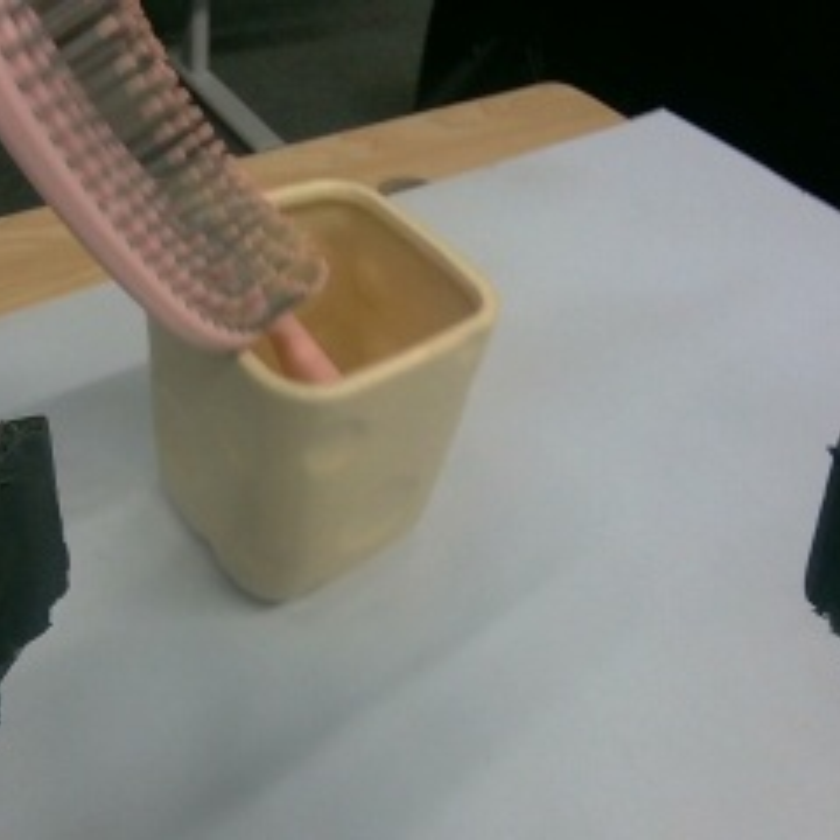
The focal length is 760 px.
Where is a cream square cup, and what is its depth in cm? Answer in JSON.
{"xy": [299, 463], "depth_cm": 20.0}
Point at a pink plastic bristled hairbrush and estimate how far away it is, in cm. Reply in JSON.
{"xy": [103, 131], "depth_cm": 14.1}
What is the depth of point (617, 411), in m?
0.358
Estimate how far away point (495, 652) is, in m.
0.266
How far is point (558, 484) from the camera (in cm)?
32.2
